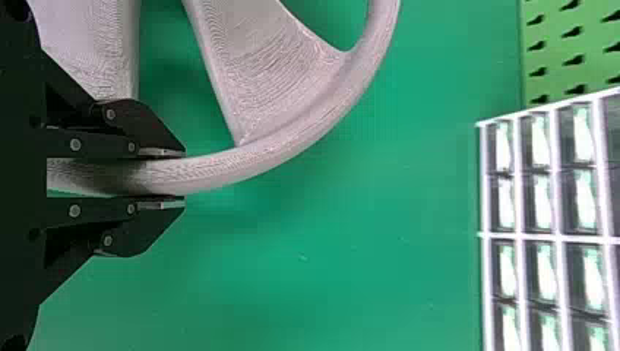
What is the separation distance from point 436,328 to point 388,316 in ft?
0.27

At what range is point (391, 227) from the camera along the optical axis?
1.126 feet

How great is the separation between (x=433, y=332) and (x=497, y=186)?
0.21 meters

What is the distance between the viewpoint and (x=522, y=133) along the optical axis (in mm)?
403

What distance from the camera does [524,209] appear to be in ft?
1.28

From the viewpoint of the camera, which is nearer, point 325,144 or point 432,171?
point 325,144

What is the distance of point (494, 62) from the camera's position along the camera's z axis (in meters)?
0.51

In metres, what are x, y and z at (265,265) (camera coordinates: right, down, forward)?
(-0.038, 0.071, 0.259)

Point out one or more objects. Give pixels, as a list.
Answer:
- wheel (263,149)

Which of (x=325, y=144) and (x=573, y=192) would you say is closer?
(x=325, y=144)

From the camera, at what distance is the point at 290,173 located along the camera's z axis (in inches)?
11.09

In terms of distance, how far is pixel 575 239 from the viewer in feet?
1.13

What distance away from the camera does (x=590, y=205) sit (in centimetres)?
33.5

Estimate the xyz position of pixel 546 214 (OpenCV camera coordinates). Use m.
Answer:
(0.276, 0.042, 0.368)

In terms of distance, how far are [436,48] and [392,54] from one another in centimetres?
9.3

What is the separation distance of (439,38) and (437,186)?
20.6 centimetres

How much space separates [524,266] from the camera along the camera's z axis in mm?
380

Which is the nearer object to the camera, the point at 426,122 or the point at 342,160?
the point at 342,160
